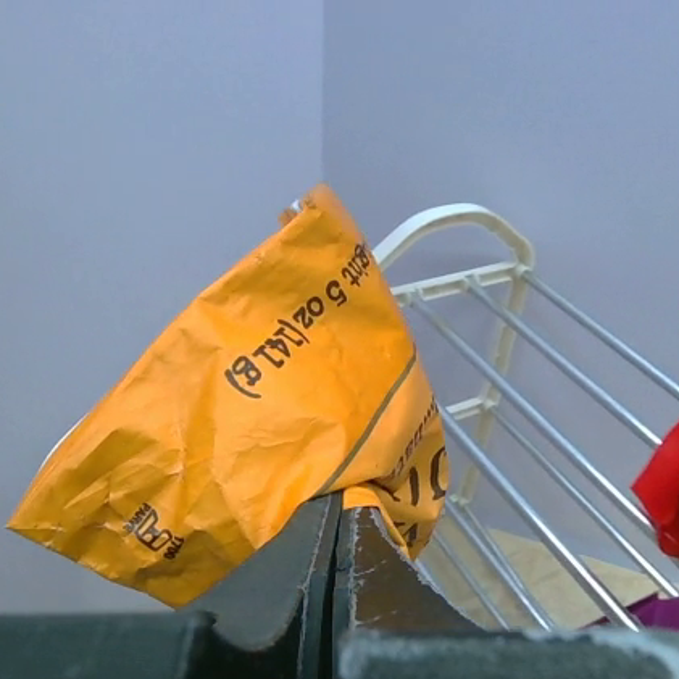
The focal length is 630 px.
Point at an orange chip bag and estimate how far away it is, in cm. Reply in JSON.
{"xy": [283, 394], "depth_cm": 13.1}
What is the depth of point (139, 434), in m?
0.121
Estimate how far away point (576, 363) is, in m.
0.619
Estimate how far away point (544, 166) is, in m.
0.516
